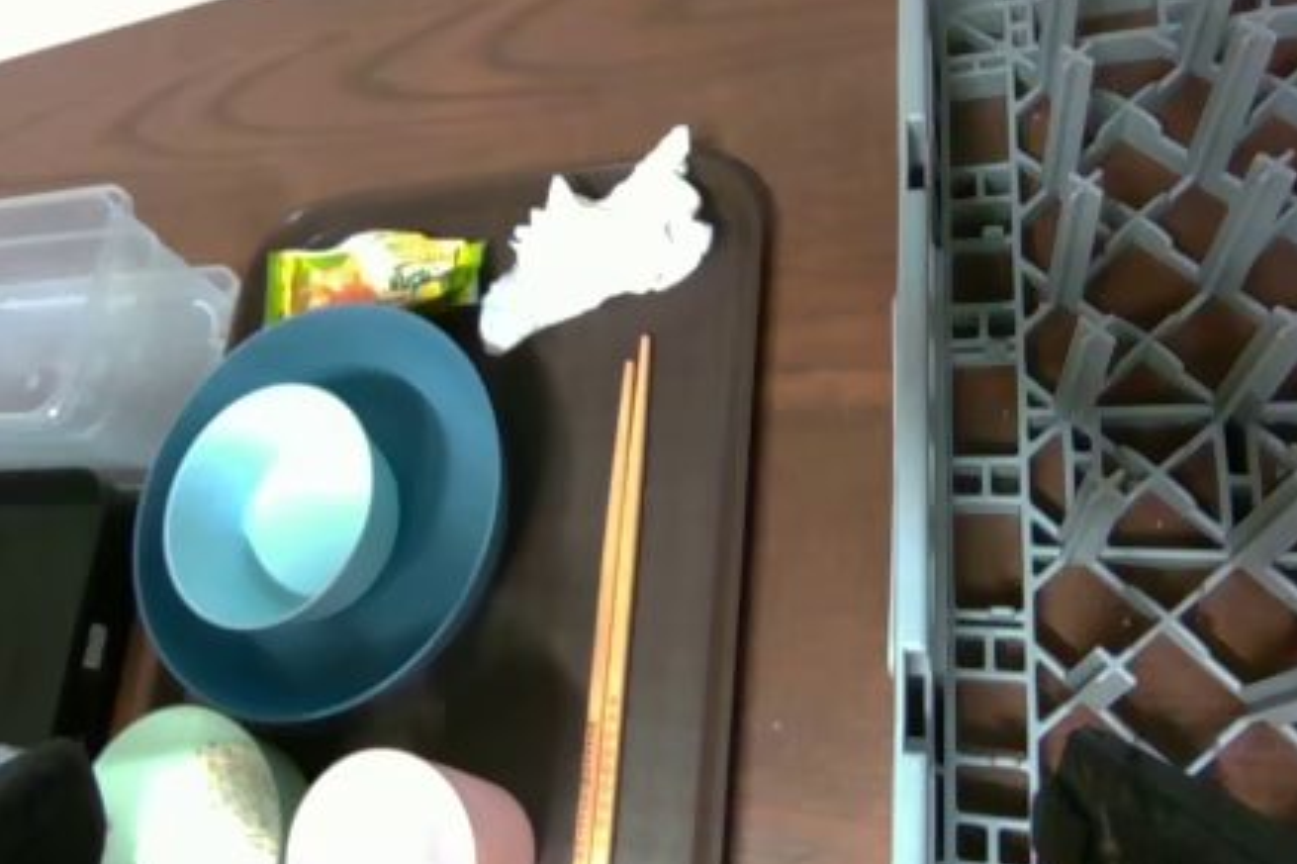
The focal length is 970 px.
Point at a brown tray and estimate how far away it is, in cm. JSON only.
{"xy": [488, 711], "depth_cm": 43.4}
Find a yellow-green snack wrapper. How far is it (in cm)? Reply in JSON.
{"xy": [408, 271], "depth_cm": 51.5}
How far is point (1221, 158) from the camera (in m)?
0.37
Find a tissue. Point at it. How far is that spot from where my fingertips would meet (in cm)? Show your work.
Where the fingertips would meet: pixel (553, 818), depth: about 9.5 cm
Tissue: pixel (618, 244), depth: about 46.0 cm
Forward = object depth - fingertip depth = 46.0 - 9.5 = 36.5 cm
Right of the fingertips: about 3.1 cm
Down from the fingertips: about -13.9 cm
Distance = sqrt(forward^2 + right^2 + down^2) = sqrt(36.5^2 + 3.1^2 + (-13.9)^2) = 39.2 cm
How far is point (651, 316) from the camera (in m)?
0.47
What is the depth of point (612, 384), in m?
0.46
